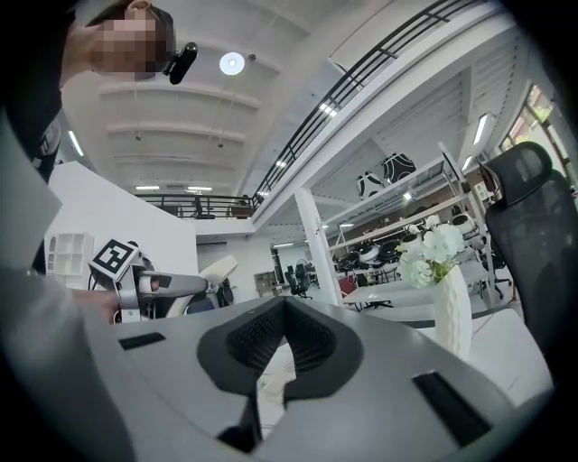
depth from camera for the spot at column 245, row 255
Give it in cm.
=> ~512.2cm.
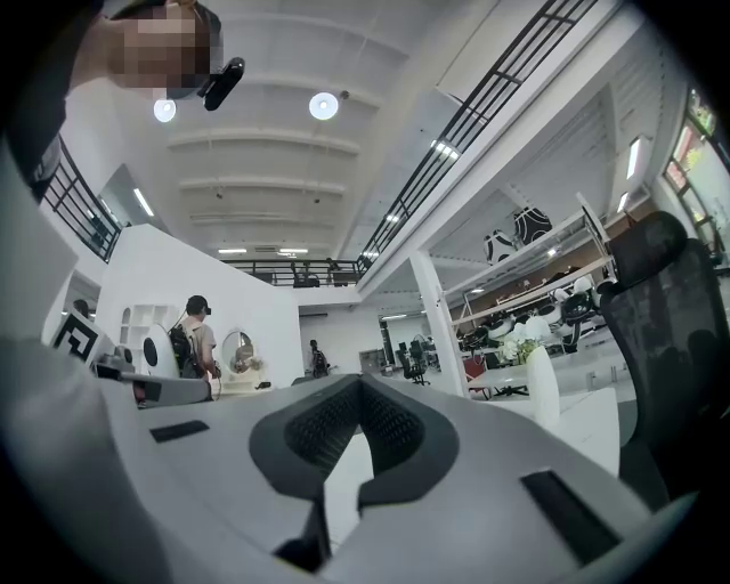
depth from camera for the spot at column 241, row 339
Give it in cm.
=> ~206.4cm.
